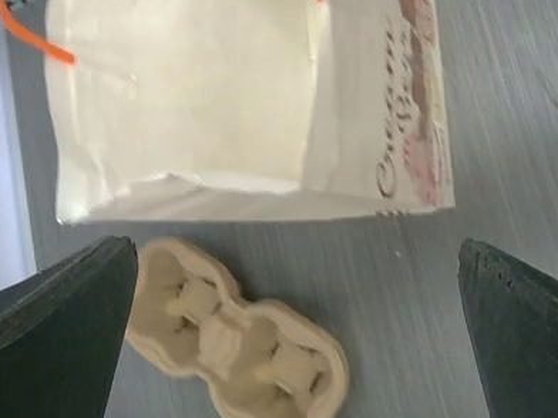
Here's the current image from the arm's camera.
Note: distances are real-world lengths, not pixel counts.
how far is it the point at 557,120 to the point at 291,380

~11.5 inches

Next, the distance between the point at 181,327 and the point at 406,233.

~8.6 inches

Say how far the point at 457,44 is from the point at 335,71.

~10.4 inches

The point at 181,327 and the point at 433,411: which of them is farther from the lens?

the point at 181,327

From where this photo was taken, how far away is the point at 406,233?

~17.3 inches

